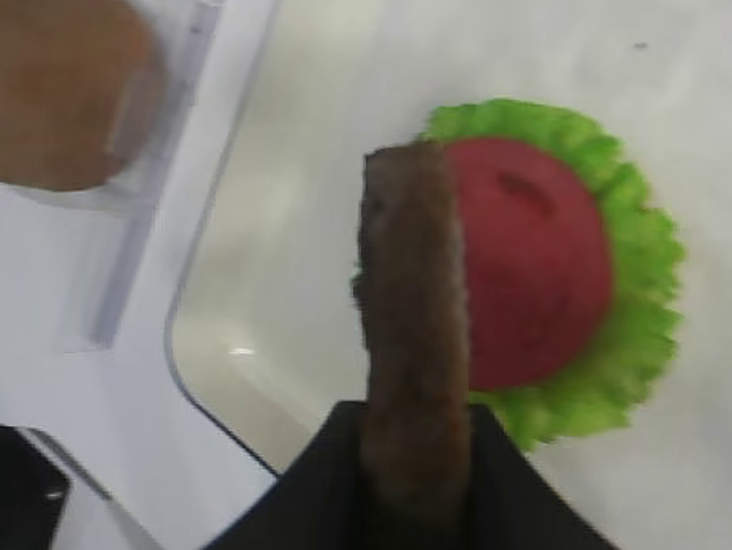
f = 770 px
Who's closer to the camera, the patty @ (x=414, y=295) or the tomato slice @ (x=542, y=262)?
The patty is nearer the lens.
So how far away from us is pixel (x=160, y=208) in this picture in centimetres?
It's 37.3 centimetres away.
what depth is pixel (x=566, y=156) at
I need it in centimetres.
Somewhere near 23.8 centimetres.
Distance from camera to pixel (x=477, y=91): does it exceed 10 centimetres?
Yes.
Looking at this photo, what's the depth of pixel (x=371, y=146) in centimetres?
Somewhere near 30.1 centimetres.
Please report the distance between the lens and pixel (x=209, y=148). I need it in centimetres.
35.2 centimetres from the camera.
